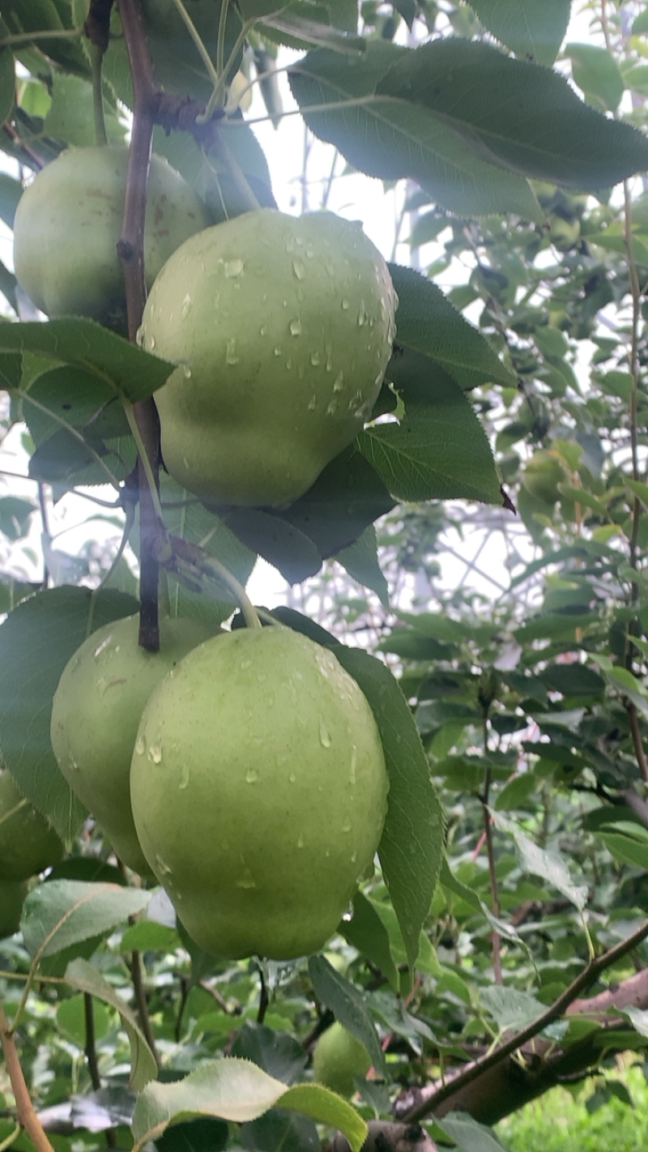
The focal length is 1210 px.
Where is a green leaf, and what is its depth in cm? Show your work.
Pixel: (404, 799)
Opposite edges: (379, 660), (413, 964)
Apparent size = √((413 − 379)² + (964 − 660)²) = 306 px
Physical size ≈ 10.5 cm
Distance = focal length × physical size / apparent size = 1210 × 10.5 / 306 = 41.5 cm
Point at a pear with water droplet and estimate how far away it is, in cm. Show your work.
Pixel: (259, 793)
Opposite edges: (257, 629), (262, 954)
Apparent size = √((262 − 257)² + (954 − 629)²) = 325 px
Physical size ≈ 9.3 cm
Distance = focal length × physical size / apparent size = 1210 × 9.3 / 325 = 34.6 cm
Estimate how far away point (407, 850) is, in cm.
41.6
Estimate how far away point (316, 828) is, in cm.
34.2
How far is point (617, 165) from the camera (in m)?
0.416
